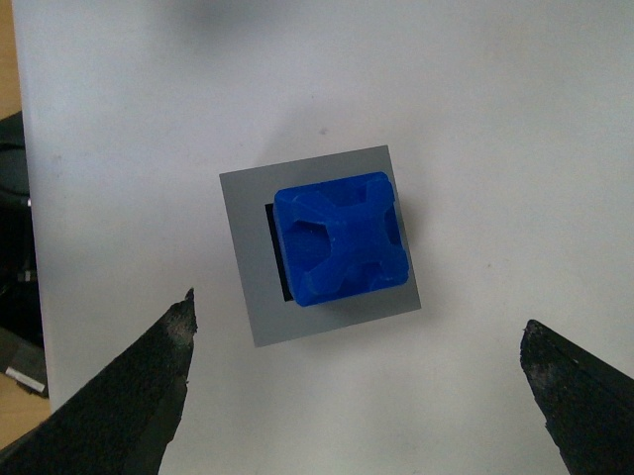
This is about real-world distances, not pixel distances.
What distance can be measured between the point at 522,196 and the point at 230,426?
27.5 cm

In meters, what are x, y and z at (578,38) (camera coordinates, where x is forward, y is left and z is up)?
(0.328, -0.219, 0.171)

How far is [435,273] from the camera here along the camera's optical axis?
29.3 cm

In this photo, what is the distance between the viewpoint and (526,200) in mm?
309

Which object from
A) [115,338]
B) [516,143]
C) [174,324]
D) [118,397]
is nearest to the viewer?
[118,397]

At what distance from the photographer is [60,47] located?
0.881ft

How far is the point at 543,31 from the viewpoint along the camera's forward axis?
322 millimetres

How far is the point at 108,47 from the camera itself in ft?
0.893

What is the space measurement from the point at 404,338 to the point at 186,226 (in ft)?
0.570

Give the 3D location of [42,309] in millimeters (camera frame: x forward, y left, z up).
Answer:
(256, 180, -44)

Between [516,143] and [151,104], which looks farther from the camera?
[516,143]

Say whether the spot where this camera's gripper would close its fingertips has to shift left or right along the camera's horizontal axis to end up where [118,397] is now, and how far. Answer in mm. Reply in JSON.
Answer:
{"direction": "left", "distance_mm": 43}

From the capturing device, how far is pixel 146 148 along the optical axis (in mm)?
271

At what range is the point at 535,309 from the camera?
0.303 m

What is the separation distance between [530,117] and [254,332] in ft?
0.911

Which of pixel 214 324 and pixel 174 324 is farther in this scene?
pixel 214 324

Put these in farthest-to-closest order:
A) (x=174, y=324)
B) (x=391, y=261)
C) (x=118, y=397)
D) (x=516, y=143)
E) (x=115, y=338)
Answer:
1. (x=516, y=143)
2. (x=115, y=338)
3. (x=391, y=261)
4. (x=174, y=324)
5. (x=118, y=397)

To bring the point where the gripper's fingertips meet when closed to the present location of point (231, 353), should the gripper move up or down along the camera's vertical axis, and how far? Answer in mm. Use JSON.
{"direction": "down", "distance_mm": 53}

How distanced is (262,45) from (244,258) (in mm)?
179

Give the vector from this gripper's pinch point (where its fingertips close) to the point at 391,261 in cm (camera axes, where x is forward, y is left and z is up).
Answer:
(3.3, -1.7, 1.6)

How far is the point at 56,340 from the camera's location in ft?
0.836

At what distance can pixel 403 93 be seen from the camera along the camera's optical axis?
297 millimetres

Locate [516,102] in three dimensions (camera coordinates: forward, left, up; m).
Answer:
(0.314, -0.160, 0.112)

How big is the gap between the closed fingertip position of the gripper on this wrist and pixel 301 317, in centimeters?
9.5

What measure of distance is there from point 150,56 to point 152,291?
0.539 ft

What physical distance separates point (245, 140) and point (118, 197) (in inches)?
3.73
